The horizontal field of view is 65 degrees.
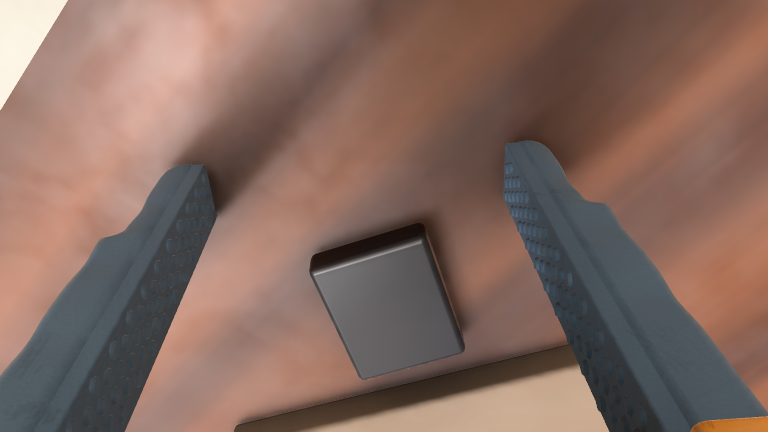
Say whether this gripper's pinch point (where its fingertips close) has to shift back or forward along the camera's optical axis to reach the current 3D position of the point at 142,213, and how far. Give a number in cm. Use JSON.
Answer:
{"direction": "back", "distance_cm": 2.8}

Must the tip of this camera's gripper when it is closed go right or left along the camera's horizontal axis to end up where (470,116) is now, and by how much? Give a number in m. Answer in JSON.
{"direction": "right", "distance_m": 0.030}

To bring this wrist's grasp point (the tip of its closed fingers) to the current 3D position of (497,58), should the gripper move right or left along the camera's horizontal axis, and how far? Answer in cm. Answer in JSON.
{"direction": "right", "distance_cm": 3.6}

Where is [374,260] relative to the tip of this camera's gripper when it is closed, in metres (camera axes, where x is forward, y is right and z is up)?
(0.001, 0.005, -0.022)

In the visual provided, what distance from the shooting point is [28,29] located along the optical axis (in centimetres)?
89.4

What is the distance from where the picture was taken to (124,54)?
0.149 metres

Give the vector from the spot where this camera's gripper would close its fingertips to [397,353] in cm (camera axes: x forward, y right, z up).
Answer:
(1.7, 1.1, -5.2)

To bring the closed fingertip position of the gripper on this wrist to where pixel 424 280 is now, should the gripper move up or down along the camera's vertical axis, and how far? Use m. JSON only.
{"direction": "down", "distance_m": 0.028}

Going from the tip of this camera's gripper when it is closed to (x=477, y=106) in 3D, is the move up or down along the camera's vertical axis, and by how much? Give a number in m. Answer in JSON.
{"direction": "up", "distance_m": 0.019}

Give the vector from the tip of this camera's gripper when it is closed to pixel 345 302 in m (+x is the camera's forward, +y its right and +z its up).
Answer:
(0.008, -0.004, -0.035)

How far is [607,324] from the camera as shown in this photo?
0.315 ft

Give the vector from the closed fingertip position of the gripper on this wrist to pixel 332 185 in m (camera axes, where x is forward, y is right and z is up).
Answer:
(0.000, -0.007, -0.001)

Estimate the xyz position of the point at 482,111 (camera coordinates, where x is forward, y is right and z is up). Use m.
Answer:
(0.159, 0.026, 0.027)

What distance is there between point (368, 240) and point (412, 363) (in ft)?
0.141

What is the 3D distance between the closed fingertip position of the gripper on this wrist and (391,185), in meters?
0.009

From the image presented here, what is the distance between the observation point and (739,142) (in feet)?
0.545

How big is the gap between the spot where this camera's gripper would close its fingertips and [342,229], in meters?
0.016

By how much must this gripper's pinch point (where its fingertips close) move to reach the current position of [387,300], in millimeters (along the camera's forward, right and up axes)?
(8, 8, -34)

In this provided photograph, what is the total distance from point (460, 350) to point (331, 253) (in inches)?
1.98

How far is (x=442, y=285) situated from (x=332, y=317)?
34 millimetres
